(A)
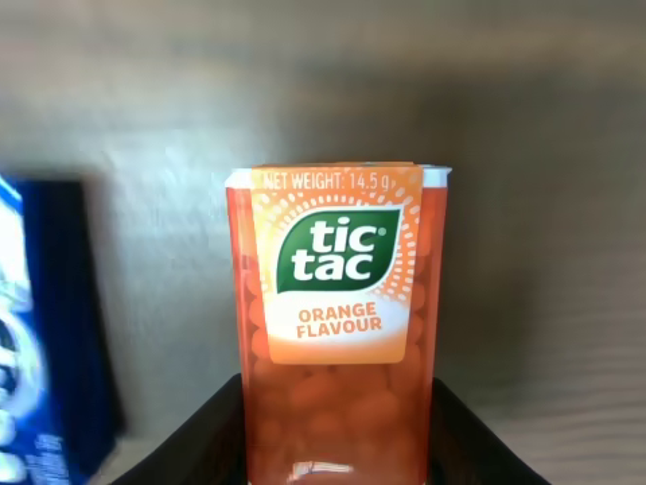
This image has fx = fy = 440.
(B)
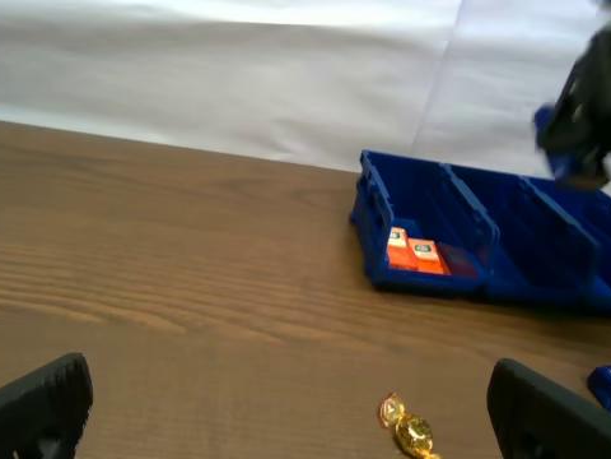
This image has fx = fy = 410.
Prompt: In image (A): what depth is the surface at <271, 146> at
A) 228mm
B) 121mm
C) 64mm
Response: B) 121mm

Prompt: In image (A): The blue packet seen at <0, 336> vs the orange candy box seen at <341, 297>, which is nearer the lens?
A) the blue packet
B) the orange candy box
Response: B) the orange candy box

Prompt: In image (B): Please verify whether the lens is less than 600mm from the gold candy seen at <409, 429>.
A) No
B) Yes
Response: B) Yes

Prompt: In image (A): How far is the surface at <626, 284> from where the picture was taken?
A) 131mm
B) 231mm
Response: A) 131mm

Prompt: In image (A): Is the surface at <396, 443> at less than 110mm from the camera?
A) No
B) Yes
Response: B) Yes

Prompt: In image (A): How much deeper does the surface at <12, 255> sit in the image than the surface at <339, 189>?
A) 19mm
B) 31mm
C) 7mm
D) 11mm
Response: B) 31mm

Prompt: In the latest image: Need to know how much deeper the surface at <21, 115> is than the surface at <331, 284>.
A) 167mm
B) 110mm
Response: A) 167mm

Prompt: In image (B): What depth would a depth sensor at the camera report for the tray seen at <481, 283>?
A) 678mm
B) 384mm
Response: B) 384mm

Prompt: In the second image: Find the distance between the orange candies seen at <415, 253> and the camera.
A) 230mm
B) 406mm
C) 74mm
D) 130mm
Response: B) 406mm

